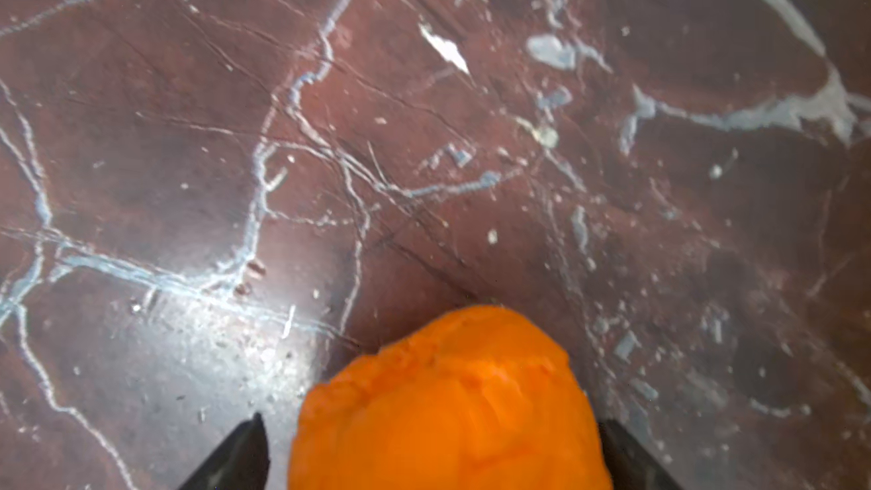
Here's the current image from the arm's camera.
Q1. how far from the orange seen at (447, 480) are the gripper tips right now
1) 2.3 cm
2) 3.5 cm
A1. 2) 3.5 cm

